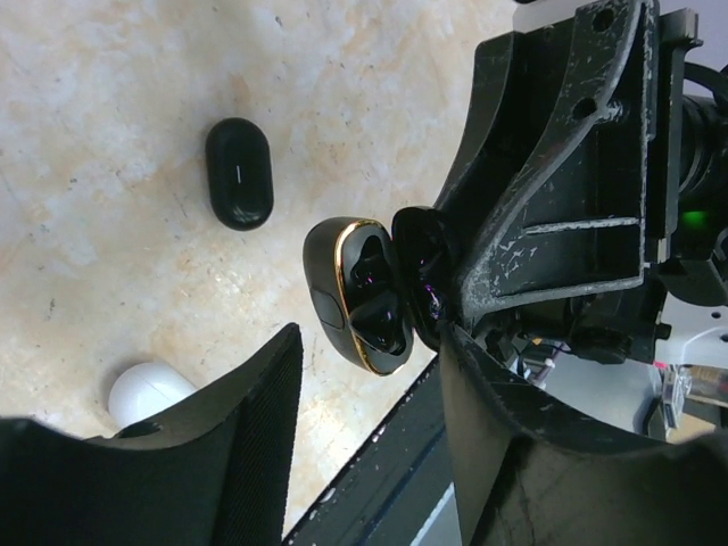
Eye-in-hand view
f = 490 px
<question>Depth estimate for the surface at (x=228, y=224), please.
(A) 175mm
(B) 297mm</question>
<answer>B</answer>
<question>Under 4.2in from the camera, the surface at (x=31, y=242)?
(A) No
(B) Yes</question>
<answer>A</answer>
